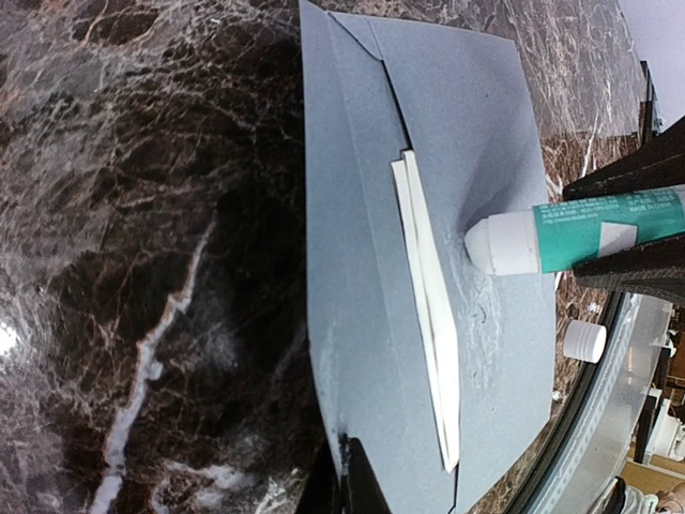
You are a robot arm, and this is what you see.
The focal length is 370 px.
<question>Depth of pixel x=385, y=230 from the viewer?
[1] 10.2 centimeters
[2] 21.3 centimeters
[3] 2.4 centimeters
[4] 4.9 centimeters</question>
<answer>1</answer>
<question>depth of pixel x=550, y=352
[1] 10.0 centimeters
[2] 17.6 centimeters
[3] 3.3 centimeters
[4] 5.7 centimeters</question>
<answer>2</answer>
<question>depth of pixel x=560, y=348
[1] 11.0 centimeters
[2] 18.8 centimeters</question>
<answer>2</answer>
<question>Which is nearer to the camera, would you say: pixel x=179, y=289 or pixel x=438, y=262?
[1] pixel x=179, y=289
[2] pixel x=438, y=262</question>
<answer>1</answer>
